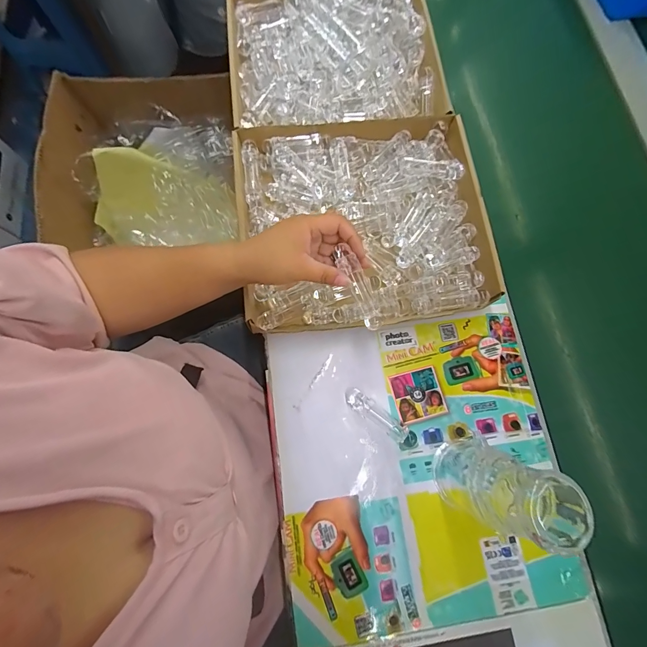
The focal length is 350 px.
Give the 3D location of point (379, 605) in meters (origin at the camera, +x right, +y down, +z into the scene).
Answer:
(0.061, 0.306, 0.380)

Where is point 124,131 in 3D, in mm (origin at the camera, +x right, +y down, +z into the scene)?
(-430, -417, 755)

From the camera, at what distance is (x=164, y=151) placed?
2.427 ft

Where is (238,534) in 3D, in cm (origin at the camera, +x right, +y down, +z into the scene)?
(-7.5, 18.7, 31.1)

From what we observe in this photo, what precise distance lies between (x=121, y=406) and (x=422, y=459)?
329 mm

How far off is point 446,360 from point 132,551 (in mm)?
372

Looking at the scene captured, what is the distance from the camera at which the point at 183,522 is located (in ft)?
0.843

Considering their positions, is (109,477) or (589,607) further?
(589,607)

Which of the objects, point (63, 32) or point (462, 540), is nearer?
point (462, 540)

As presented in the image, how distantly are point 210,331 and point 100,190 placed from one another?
42.0 centimetres

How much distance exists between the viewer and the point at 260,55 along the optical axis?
523 mm

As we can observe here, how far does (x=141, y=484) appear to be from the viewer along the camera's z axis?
24.1cm

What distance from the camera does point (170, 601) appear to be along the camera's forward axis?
0.758ft

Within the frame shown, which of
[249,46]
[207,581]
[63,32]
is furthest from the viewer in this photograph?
[63,32]

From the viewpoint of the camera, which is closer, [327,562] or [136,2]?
[327,562]

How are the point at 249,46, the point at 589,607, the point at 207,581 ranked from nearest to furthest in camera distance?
the point at 207,581
the point at 589,607
the point at 249,46

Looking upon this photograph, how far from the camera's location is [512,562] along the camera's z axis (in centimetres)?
39.3

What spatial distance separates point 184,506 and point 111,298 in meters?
0.222

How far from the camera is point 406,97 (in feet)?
1.724

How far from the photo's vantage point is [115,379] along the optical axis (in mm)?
268

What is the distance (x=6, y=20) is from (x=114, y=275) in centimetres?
183.0

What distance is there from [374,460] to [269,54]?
0.601 meters

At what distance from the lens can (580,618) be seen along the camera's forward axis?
0.445 m
